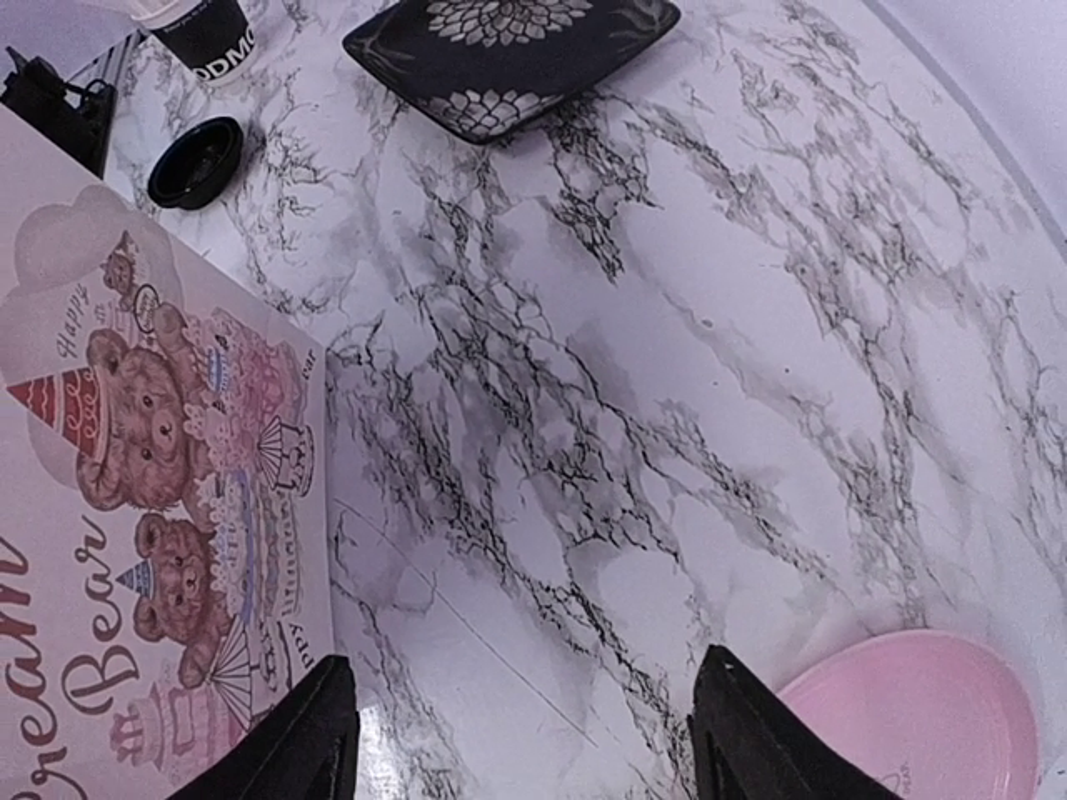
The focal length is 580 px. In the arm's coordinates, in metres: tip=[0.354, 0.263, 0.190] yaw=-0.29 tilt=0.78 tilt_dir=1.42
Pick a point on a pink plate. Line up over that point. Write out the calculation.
Pink plate: pixel (924, 709)
Where the gripper would land: (574, 618)
Error right in the image ~ 0.180 m
Error up in the image ~ -0.067 m
Image right, in the arm's axes = (cos(yaw), sin(yaw)) = (cos(-0.29), sin(-0.29)) = (0.958, -0.286)
Image up, in the arm's axes = (-sin(yaw), cos(yaw)) = (0.286, 0.958)
Move = error right * image right + error up * image up = 0.180 * (0.958, -0.286) + (-0.067) * (0.286, 0.958) = (0.153, -0.116) m
Target = tip + move = (0.354, 0.263) + (0.153, -0.116) = (0.507, 0.147) m
Distance to move = sqrt(0.153**2 + (-0.116)**2) = 0.192 m
Lined up before moving (within 0.02 m)? 0.192 >= 0.02, so no
